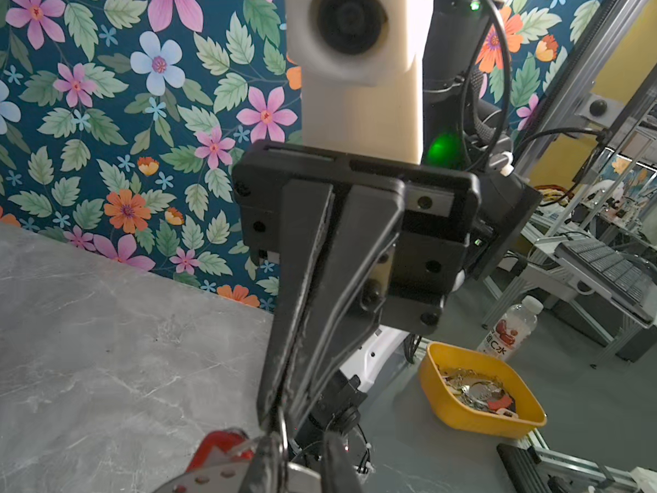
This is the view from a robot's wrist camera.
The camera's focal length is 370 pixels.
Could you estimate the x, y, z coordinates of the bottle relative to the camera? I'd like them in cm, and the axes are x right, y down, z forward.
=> (49.8, 16.7, 85.7)
